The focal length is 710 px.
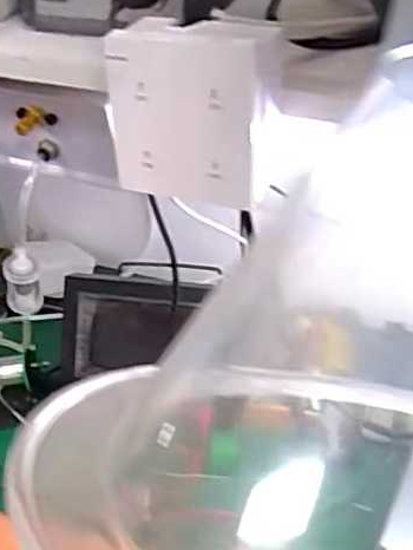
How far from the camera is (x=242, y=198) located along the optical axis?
415 millimetres

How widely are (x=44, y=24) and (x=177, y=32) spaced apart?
154 mm

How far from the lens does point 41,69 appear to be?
45.9 centimetres

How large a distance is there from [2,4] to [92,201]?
1.392 ft

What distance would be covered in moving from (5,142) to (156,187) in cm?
19.5

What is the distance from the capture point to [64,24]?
484mm

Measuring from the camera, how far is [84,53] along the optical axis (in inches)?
18.18

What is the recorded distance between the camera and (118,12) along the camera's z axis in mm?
415

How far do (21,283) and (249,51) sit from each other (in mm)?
294

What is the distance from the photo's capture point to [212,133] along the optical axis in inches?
15.24

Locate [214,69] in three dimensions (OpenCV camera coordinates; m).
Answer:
(0.003, -0.102, 0.362)

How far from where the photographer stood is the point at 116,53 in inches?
15.10

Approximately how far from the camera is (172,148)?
1.321 ft

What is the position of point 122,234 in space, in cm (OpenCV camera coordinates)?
(-11.5, -5.5, 96.5)

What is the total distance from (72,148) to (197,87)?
198 mm

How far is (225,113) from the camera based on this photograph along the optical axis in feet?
1.237

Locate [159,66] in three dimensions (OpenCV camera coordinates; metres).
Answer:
(-0.025, -0.108, 0.376)
